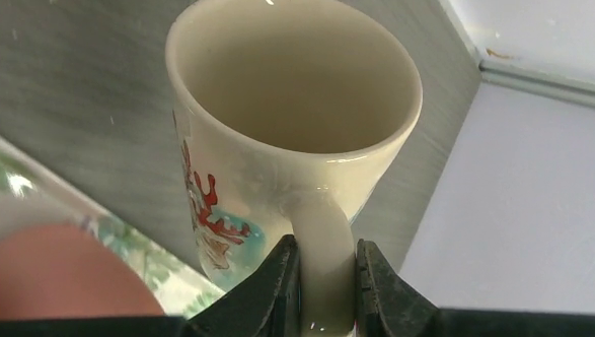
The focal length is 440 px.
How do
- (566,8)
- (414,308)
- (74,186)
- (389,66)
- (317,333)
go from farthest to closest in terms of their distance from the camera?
(566,8) → (74,186) → (389,66) → (317,333) → (414,308)

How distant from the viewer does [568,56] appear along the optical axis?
1.922 ft

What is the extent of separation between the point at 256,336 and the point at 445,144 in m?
0.703

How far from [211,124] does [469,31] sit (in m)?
0.611

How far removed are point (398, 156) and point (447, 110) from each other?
0.139 meters

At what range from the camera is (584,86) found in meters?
0.645

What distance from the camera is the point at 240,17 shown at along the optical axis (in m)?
0.175

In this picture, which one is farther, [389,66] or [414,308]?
[389,66]

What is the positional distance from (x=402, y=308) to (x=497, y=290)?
68.4cm

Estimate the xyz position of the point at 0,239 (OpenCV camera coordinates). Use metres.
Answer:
(-0.168, 0.041, 0.259)

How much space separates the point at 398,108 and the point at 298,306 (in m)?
0.083

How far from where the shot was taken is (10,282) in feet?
0.761

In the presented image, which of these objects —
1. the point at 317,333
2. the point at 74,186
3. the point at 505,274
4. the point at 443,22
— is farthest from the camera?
the point at 505,274

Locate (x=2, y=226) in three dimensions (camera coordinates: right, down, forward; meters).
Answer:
(-0.166, 0.033, 0.258)

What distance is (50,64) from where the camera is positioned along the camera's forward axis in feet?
0.837

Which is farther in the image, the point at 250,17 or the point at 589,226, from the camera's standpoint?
the point at 589,226

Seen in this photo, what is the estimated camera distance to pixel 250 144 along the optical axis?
0.432ft

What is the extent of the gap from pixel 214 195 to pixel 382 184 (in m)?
0.459

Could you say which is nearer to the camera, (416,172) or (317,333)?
(317,333)

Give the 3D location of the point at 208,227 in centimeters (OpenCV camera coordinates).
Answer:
(-3.5, 2.4, 17.8)

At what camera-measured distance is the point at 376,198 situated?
23.29 inches

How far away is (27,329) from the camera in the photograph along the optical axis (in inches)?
1.36

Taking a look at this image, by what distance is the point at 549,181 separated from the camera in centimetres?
66.4
